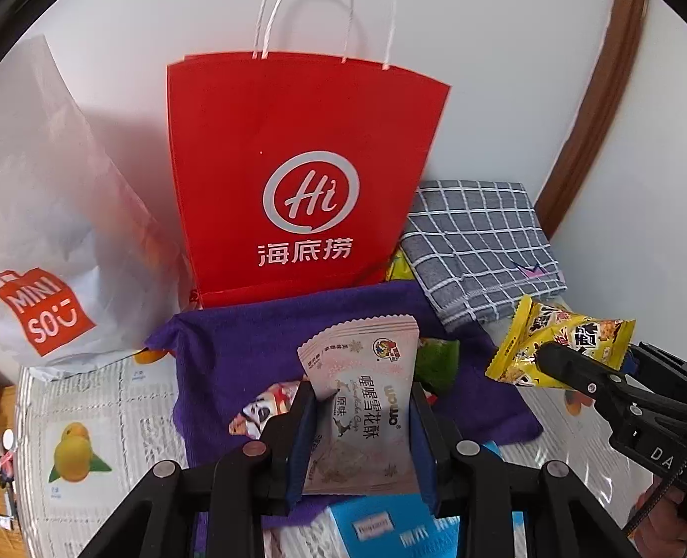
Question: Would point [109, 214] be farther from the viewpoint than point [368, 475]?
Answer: Yes

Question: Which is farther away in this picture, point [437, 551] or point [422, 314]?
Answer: Point [422, 314] is deeper.

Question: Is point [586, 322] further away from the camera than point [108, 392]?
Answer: No

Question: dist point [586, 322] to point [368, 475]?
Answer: That's roughly 5.4 in.

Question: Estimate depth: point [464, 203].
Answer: Point [464, 203] sits about 17.9 in away.

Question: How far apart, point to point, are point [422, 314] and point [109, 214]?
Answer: 13.7 in

